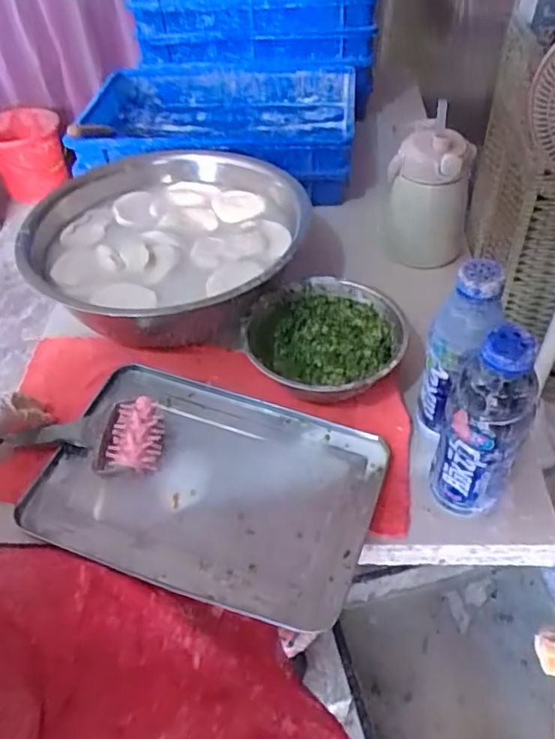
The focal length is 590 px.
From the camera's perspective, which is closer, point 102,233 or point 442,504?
point 442,504

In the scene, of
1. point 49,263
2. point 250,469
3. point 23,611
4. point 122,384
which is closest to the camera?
point 23,611

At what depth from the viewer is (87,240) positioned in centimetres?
84.7

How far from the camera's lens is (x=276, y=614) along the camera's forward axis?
20.25 inches

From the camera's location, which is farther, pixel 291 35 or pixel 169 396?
pixel 291 35

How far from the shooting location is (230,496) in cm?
61.8

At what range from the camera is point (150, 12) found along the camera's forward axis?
3.681ft

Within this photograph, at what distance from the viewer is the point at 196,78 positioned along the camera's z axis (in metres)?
1.182

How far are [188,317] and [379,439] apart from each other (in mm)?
264

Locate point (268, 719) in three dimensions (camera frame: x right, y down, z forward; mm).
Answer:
(-8, 305, 515)

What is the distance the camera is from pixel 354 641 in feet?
2.557

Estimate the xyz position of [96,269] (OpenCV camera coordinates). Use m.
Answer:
(-0.244, -0.135, 0.799)

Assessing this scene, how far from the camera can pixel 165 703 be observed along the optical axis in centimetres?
50.6

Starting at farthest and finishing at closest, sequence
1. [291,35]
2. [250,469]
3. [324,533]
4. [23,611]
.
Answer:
[291,35]
[250,469]
[324,533]
[23,611]

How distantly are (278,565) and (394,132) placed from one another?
61.7cm

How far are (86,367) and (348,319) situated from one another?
1.123ft

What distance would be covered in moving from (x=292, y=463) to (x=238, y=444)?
6.6cm

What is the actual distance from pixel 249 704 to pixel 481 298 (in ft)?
1.349

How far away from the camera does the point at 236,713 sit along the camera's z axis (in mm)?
514

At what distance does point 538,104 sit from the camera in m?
0.938

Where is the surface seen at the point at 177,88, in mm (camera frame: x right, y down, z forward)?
(-201, -563, 1188)

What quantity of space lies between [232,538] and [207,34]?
0.988m

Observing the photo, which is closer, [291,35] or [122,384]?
[122,384]
